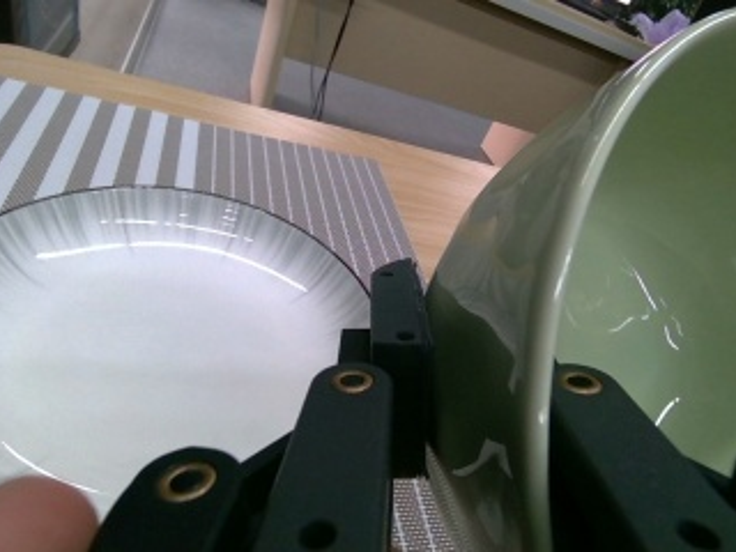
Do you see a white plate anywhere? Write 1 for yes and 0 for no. 1
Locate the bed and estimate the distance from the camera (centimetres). I don't see a bed.
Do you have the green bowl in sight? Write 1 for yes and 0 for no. 1
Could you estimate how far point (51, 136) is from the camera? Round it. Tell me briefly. The depth is 32cm.
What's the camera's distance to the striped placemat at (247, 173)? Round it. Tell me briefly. 36cm.
